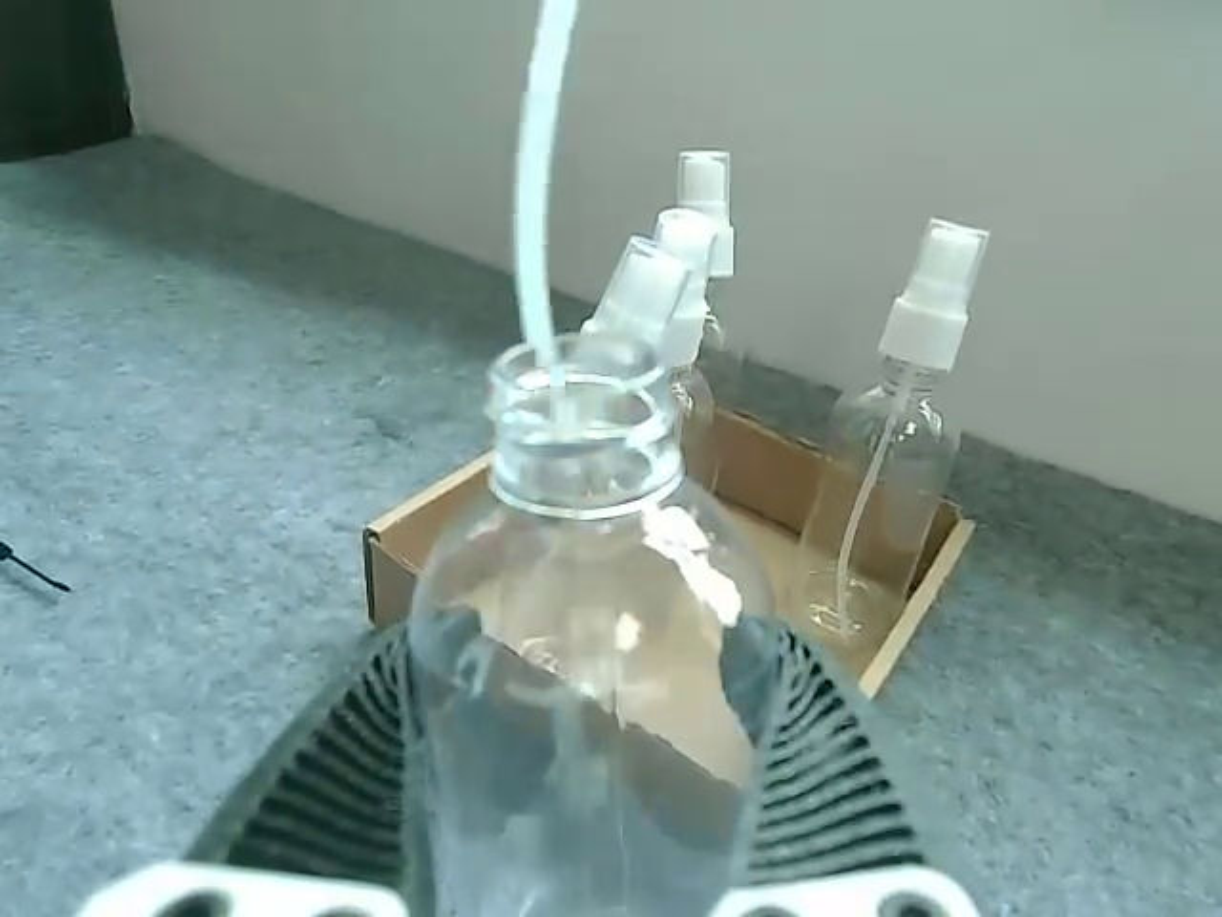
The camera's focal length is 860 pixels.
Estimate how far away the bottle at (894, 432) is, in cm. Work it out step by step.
Physical size ≈ 3.9 cm
Opposite edges: (831, 417), (955, 448)
Size in pixels = sqrt((955 - 831)^2 + (448 - 417)^2) = 128 px
Distance from the camera = focal length * physical size / size in pixels = 860 * 3.9 / 128 = 26.2 cm
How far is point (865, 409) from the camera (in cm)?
27.4
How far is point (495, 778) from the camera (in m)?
0.100
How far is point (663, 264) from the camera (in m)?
0.208
